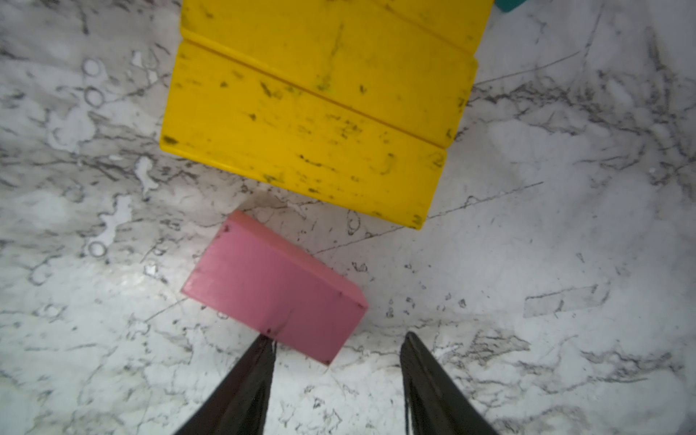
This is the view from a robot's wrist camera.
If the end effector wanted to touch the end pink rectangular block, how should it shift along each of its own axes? Left by 2.9 cm, then up by 3.3 cm, then forward by 0.1 cm
